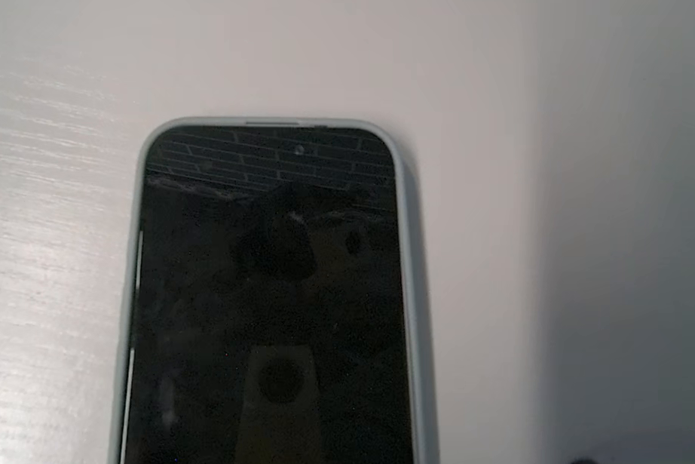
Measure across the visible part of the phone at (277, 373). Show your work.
Real span ≈ 8.0 cm
Edge pixels: (118, 375), (424, 373)
Span in the image = √((424 - 118)² + (375 - 373)²) = 306 px
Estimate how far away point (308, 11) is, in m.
0.176
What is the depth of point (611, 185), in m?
0.166
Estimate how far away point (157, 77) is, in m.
0.163
